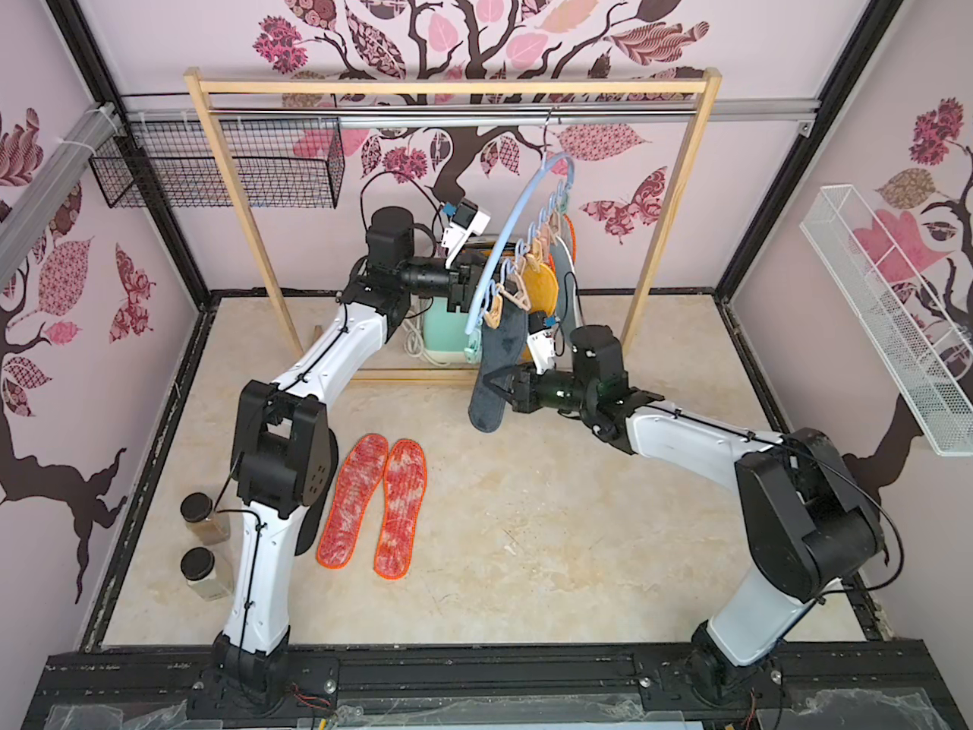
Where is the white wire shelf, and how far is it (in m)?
(949, 390), 0.682 m
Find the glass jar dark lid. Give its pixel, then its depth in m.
(209, 526), 0.823 m
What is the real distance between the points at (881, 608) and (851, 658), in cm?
13.4
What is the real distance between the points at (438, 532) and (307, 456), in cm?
40.5
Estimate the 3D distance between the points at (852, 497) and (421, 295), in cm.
54.6
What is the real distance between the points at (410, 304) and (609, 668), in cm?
58.0
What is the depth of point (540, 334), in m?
0.811
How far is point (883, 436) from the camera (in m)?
0.846
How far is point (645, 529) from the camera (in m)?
0.900
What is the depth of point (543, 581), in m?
0.847
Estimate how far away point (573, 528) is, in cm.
89.5
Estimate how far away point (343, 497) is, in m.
0.930
